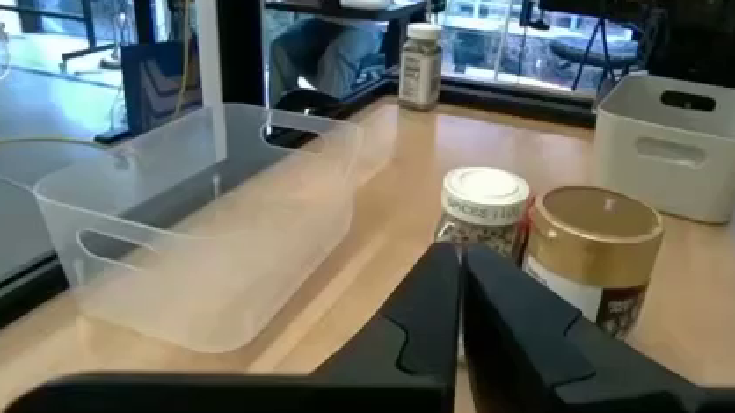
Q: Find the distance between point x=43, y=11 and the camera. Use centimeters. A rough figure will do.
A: 416 cm
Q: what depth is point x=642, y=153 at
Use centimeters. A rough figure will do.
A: 49 cm
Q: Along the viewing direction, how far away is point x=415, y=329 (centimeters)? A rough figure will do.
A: 7 cm
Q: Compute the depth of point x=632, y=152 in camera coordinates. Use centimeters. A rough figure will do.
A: 49 cm
